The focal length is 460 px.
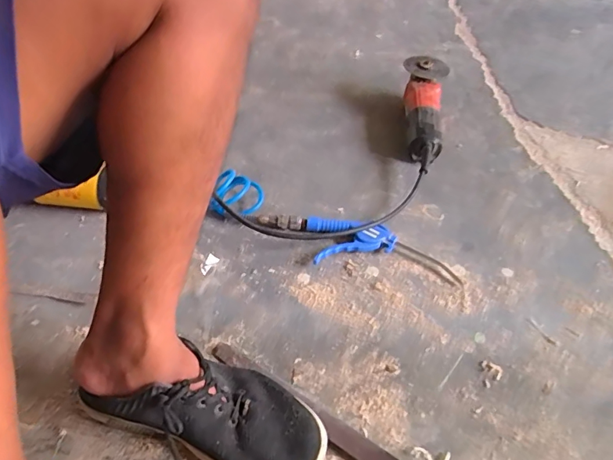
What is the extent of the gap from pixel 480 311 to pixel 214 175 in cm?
41.0

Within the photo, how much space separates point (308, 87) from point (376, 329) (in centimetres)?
64.3

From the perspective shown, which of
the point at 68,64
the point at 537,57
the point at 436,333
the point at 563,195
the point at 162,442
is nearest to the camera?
the point at 68,64

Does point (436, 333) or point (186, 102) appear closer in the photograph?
point (186, 102)

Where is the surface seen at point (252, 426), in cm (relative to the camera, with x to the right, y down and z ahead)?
(-5.3, 19.1, 44.3)

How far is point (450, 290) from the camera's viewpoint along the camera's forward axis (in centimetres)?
64.4

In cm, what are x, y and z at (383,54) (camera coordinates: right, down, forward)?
(19.5, -44.8, 118.9)

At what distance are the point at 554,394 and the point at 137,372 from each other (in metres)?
0.463

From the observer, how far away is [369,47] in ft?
4.166

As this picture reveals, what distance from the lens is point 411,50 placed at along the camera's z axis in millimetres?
1224

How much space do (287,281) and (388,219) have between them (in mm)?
205

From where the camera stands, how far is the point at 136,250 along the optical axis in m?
0.400

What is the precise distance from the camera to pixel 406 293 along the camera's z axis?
635 millimetres

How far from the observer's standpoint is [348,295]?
626 millimetres

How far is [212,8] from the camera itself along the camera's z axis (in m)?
0.310

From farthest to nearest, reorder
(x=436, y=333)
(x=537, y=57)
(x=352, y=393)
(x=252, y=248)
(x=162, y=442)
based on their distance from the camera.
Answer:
(x=537, y=57) > (x=252, y=248) > (x=436, y=333) > (x=352, y=393) > (x=162, y=442)

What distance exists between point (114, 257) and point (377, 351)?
1.083 ft

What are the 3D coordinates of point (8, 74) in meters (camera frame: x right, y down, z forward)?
(-0.200, -0.104, 0.295)

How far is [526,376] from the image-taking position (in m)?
0.561

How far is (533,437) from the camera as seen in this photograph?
1.668 feet

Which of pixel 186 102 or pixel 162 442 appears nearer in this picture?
pixel 186 102

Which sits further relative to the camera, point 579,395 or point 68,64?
point 579,395

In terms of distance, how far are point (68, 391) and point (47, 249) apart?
10.02 inches
